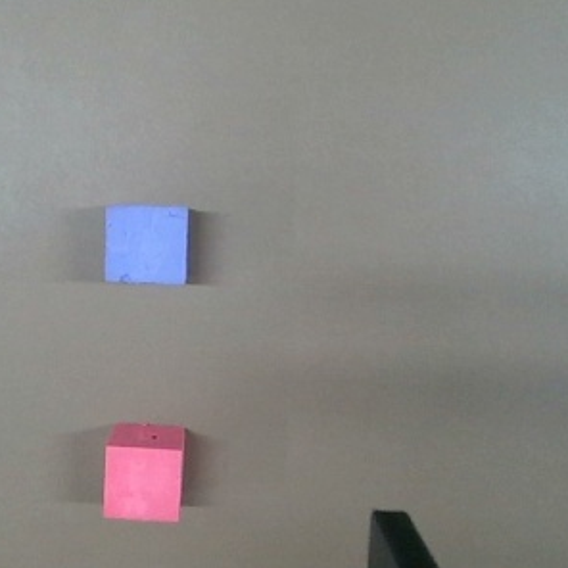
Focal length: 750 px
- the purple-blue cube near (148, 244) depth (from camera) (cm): 56.5
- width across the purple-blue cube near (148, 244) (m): 0.062
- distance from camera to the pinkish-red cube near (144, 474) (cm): 58.3
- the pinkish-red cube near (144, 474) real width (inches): 2.4
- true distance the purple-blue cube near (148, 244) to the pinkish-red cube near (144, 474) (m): 0.181
